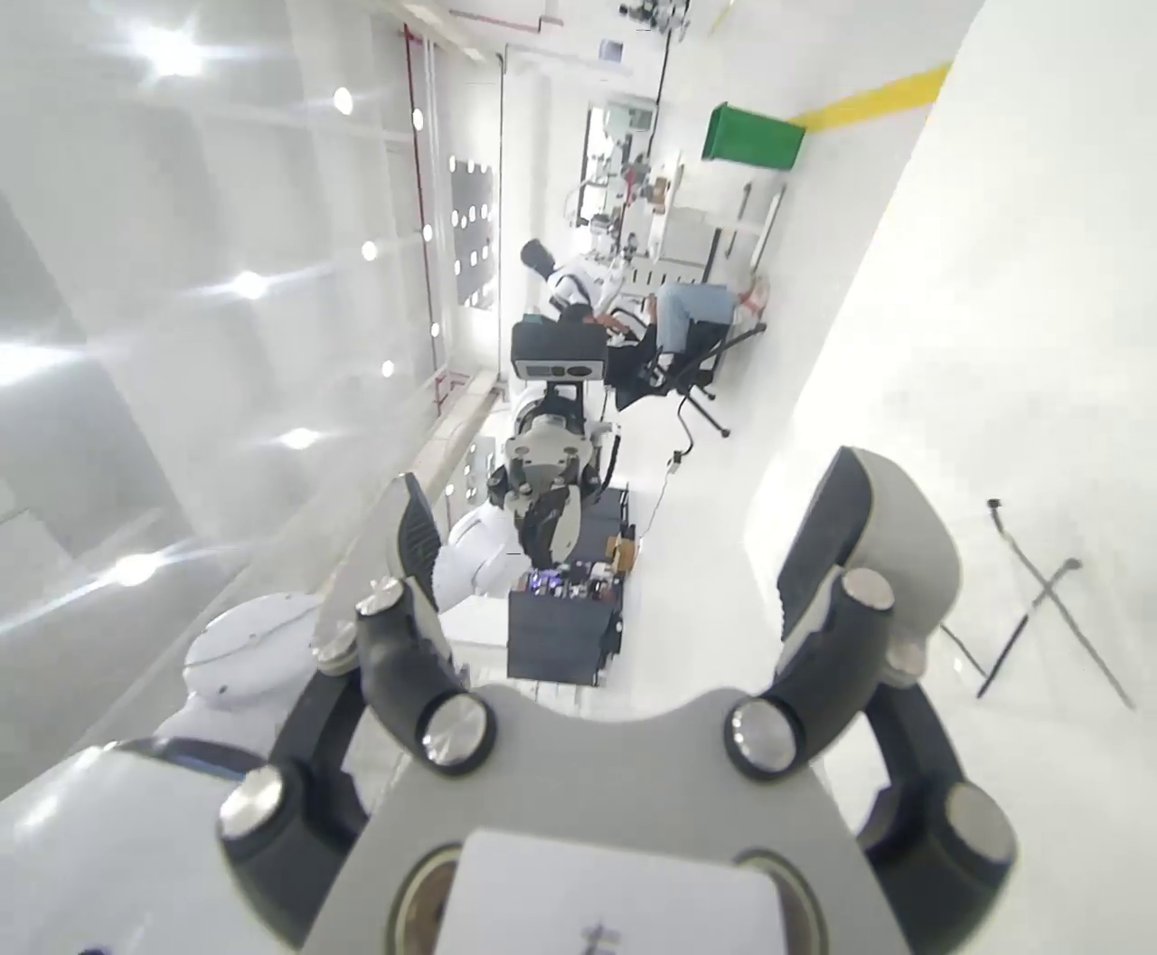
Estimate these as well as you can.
[request] I'd like the real length of the green bin @ (741, 137), please.
[reply] 50.0 cm
[request] Distance, the white label @ (524, 893) to the green bin @ (741, 137)?
[reply] 271.9 cm
